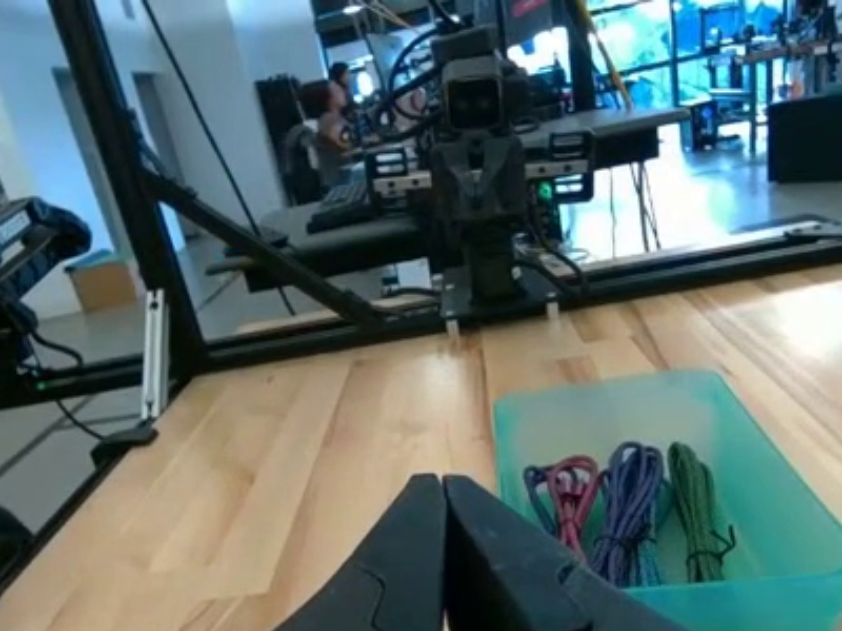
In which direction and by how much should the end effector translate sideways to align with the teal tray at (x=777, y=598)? 12.4 cm to the right.
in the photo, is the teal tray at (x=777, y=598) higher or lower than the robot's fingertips Lower.
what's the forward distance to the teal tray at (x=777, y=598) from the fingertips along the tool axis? Around 9.5 cm.
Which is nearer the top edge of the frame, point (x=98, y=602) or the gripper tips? The gripper tips.
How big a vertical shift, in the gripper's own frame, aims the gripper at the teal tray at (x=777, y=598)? 9.5 cm down.
